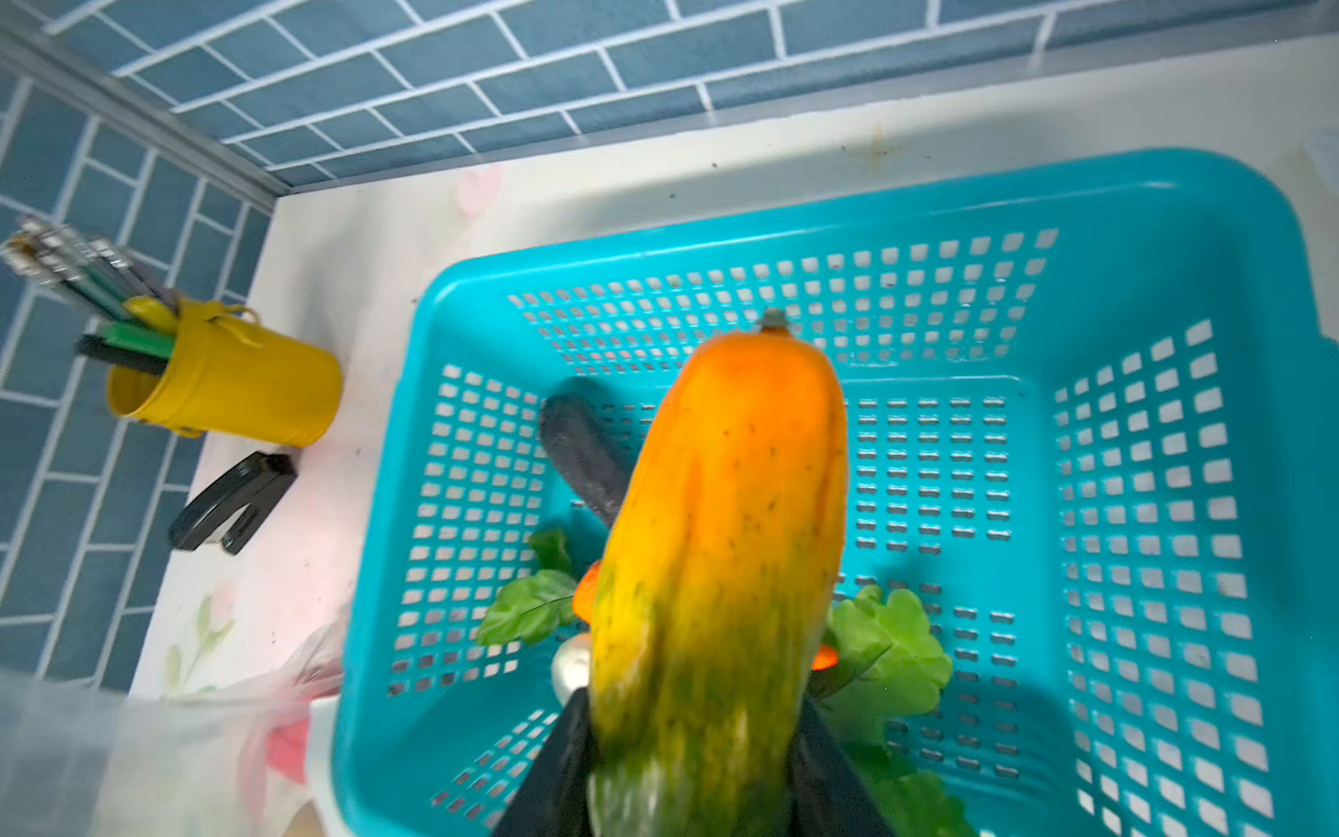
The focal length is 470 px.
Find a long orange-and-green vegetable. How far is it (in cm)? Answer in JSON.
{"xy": [724, 522], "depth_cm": 6.8}
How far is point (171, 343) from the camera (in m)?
0.336
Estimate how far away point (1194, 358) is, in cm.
15.5
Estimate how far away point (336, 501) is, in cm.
41.5
